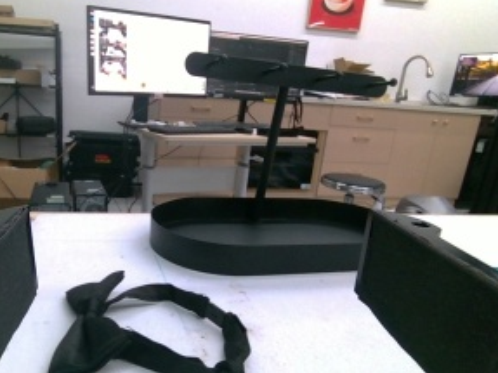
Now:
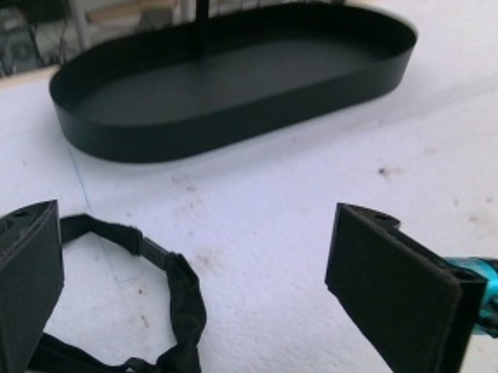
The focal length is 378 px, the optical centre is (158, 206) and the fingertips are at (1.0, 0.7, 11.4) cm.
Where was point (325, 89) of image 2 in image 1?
[345, 250]
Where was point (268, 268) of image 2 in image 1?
[296, 343]
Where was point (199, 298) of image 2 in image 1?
[246, 340]
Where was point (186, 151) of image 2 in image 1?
[241, 271]
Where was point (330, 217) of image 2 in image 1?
[345, 325]
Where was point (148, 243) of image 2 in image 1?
[213, 306]
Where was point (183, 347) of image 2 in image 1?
[234, 359]
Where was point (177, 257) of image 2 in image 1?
[233, 315]
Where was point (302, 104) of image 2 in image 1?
[328, 258]
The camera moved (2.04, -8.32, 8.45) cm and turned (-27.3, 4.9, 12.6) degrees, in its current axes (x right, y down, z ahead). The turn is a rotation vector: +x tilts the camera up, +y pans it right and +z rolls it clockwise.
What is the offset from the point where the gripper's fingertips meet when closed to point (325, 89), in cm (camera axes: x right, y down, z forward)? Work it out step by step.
In image 1: (345, 250)
Lens distortion: small
Corrected for the turn = (345, 250) rotated by (27.3, -4.9, -12.6) degrees = (305, 25)
Parallax in y = 25 − 89 = -64 px
Pixels from centre = 25 − 206 = -181 px
Depth = (focal length × move down − pixels from centre × move ahead) ÷ parallax = (378 × (-8.32) − (-181) × 8.45) ÷ (-64) = (-3144.96 − (-1529.45)) ÷ (-64) = -1615.51 ÷ (-64) = 25.2 cm
Right of the camera = (x − centre x) × depth ÷ focal length = (325 − 158) × 25.2 ÷ 378 = 11.1 cm
Down from the camera = (y − centre y) × depth ÷ focal length = (89 − 206) × 25.2 ÷ 378 = -7.8 cm
From the fingertips = (right, down, depth) − fingertips = (11.1, -7.8, 25.2) − (1.0, 0.7, 11.4) = (10.1, -8.5, 13.8) cm
Between the fingers? no
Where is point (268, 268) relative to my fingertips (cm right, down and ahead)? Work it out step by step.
In image 1: (296, 343)
Lens distortion: small
Corrected for the turn = (296, 343) rotated by (27.3, -4.9, -12.6) degrees = (261, 130)
Parallax in y = 130 − 268 = -138 px
Pixels from centre = 130 − 206 = -76 px
Depth = (focal length × move down − pixels from centre × move ahead) ÷ parallax = (378 × (-8.32) − (-76) × 8.45) ÷ (-138) = (-3144.96 − (-642.2)) ÷ (-138) = -2502.76 ÷ (-138) = 18.1 cm
Right of the camera = (x − centre x) × depth ÷ focal length = (268 − 158) × 18.1 ÷ 378 = 5.3 cm
Down from the camera = (y − centre y) × depth ÷ focal length = (268 − 206) × 18.1 ÷ 378 = 3.0 cm
From the fingertips = (right, down, depth) − fingertips = (5.3, 3.0, 18.1) − (1.0, 0.7, 11.4) = (4.3, 2.3, 6.7) cm
Between the fingers? no
